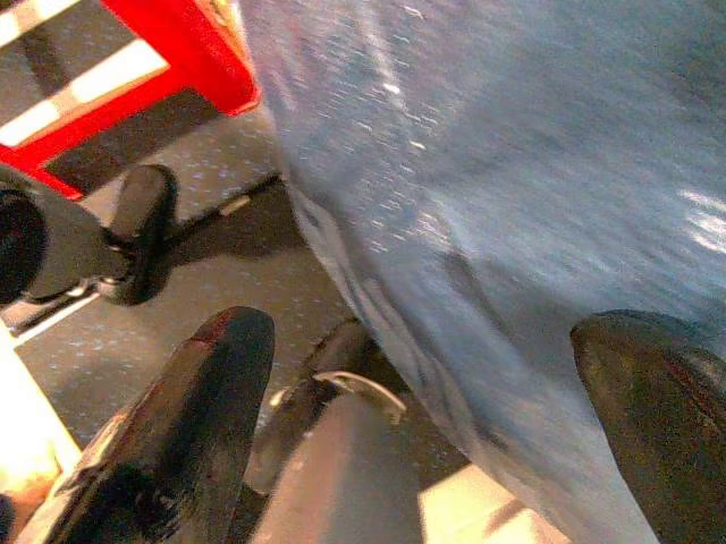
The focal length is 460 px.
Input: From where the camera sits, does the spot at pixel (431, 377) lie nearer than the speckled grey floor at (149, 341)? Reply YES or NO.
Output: YES.
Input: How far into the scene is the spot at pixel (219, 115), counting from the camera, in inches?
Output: 24.8 in.
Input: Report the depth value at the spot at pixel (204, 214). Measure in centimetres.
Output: 63.9 cm.
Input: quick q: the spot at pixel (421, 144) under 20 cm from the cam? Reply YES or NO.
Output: YES.
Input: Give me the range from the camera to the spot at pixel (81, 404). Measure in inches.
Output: 26.7 in.
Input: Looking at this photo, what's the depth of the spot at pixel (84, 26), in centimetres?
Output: 63.0 cm.
